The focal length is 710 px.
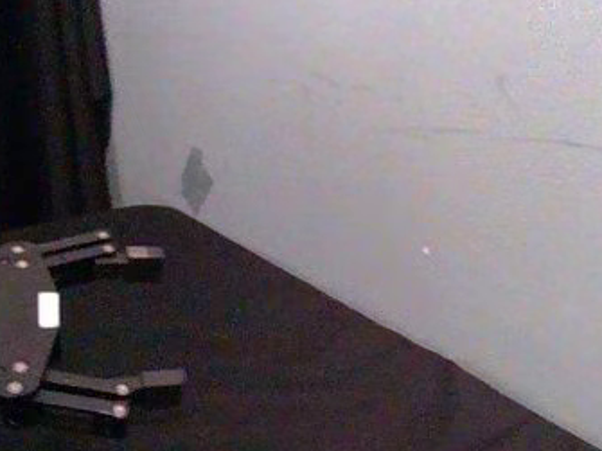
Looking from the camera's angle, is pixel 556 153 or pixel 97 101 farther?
pixel 97 101

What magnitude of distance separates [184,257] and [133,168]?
0.251 m

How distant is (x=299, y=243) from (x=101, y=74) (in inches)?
15.81

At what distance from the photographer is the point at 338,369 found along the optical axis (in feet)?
1.661

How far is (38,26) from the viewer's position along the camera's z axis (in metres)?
0.847

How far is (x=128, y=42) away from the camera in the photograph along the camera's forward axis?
833 millimetres

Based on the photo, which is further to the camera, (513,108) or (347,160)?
(347,160)

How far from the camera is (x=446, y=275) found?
1.676 ft

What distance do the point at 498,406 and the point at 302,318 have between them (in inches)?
7.03

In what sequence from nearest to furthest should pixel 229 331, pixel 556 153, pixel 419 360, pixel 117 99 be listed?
pixel 556 153, pixel 419 360, pixel 229 331, pixel 117 99

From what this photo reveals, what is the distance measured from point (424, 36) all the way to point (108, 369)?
0.322 metres

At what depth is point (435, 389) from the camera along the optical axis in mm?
483

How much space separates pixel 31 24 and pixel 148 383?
68.8 centimetres

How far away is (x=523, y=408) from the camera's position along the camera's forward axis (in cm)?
46.2

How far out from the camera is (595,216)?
0.408m

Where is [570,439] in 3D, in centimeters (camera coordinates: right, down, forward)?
(16.7, 13.3, 43.1)

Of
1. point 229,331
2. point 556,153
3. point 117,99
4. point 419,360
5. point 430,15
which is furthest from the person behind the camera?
point 117,99

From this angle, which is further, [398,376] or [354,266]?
[354,266]

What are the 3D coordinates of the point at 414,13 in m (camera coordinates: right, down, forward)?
(0.075, -0.141, 0.485)

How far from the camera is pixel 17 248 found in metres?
0.331

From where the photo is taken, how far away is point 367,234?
57.1 cm

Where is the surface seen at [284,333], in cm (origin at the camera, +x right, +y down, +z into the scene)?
(-1.3, 8.6, 55.5)

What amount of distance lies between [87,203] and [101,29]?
22.3cm
